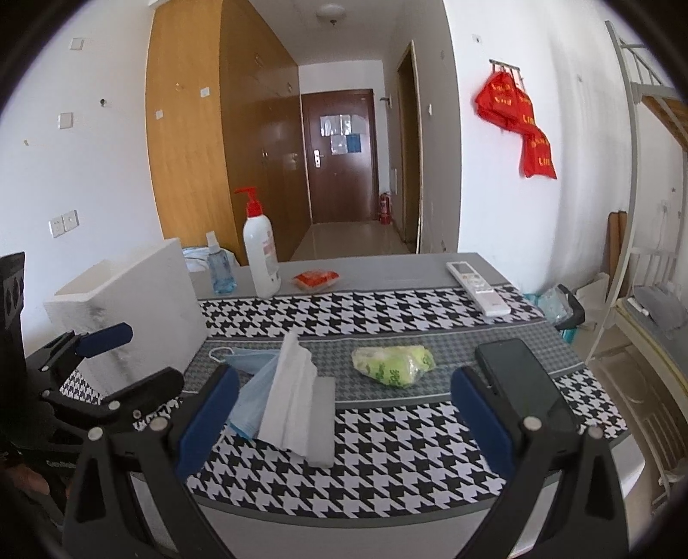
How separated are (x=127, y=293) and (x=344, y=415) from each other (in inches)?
10.12

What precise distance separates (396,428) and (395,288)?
10.90 inches

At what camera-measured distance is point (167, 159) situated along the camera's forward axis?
1.191 meters

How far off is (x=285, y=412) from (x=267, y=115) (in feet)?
7.685

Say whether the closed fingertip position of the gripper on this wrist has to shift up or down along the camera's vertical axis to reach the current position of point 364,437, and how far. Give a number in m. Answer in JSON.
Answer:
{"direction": "down", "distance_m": 0.097}

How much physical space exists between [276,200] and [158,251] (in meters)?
2.112

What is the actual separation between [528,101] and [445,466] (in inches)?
59.89

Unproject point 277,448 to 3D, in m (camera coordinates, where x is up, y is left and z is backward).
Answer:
(-0.145, 0.062, -0.209)

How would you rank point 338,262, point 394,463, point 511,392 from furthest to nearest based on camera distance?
1. point 338,262
2. point 511,392
3. point 394,463

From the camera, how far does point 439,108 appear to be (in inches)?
48.19

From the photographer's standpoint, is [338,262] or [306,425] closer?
[306,425]

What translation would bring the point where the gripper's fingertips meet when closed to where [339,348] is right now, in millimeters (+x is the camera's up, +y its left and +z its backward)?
(-35, 8, -202)

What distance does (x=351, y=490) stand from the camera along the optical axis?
17.0 cm

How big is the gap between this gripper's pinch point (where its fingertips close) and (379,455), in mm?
130

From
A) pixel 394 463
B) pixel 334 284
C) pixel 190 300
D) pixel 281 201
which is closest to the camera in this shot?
pixel 394 463

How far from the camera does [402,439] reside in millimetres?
209

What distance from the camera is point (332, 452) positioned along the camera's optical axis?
197mm

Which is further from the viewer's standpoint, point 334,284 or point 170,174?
point 170,174

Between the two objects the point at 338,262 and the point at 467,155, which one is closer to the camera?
the point at 338,262

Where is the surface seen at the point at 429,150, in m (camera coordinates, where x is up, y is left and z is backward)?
(1.001, -0.595, -1.594)

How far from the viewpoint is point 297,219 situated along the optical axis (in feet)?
9.889

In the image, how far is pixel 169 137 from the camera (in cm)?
112.2

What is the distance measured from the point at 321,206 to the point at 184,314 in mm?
3698

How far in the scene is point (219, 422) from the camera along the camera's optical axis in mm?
82

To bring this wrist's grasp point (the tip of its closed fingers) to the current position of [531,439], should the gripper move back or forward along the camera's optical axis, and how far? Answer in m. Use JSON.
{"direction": "back", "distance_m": 0.075}

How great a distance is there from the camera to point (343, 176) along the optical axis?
3.549 m

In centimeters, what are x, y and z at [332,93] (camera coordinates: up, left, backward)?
(279.9, 17.7, -294.2)
